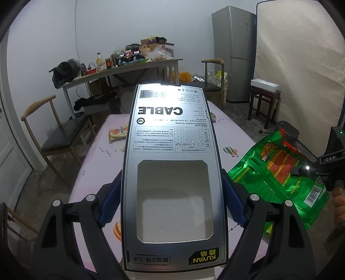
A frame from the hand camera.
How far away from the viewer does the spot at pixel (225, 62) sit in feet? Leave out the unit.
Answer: 5.7
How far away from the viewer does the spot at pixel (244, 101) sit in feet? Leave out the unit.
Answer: 6.5
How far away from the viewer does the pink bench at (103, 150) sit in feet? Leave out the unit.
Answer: 1.4
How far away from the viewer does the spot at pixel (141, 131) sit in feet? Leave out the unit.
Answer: 0.4
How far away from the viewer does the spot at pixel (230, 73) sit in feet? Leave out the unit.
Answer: 5.6
